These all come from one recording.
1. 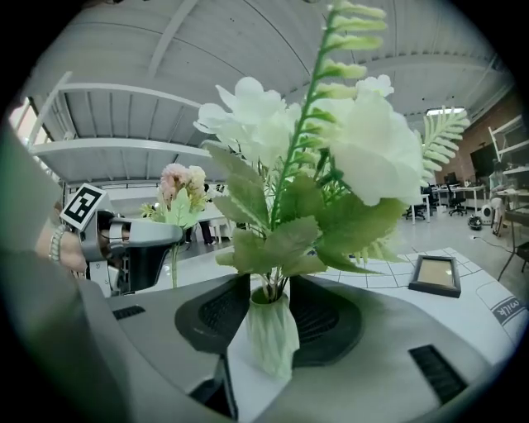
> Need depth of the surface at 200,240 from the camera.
3.801 m
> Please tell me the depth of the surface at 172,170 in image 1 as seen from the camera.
0.214 m
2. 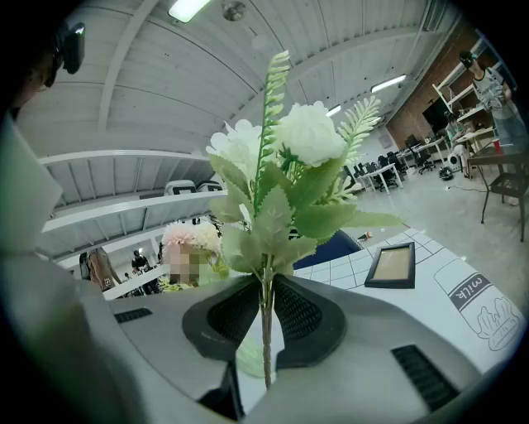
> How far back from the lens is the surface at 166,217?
1.003 m
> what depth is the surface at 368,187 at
4.102 m
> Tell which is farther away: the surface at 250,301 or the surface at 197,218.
The surface at 197,218
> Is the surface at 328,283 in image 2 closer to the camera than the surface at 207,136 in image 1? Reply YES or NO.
YES
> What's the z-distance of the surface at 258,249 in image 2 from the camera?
0.097 m
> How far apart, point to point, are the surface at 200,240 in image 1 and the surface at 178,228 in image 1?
4.285 m
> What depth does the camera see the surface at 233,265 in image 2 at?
0.097 m
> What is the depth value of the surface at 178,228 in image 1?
0.165 m
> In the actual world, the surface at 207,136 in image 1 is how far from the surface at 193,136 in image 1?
0.141 m
